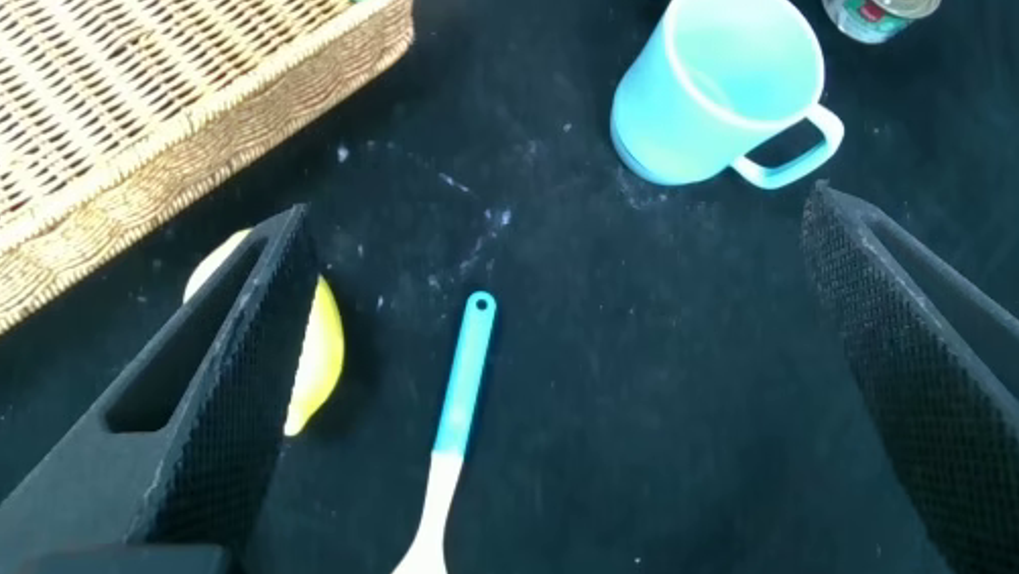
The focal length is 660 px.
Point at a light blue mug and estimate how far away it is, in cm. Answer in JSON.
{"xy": [725, 80], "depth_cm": 34.9}
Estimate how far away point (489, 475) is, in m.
0.313
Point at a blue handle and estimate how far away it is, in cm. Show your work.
Location: (481, 310)
Edge pixels: (448, 453), (484, 294)
Apparent size = √((484 - 448)² + (453 - 294)²) = 163 px
Actual size ≈ 7.6 cm
Distance from the camera = focal length × actual size / apparent size = 660 × 7.6 / 163 = 30.8 cm
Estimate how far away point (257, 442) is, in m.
0.092
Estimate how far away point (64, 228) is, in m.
0.257
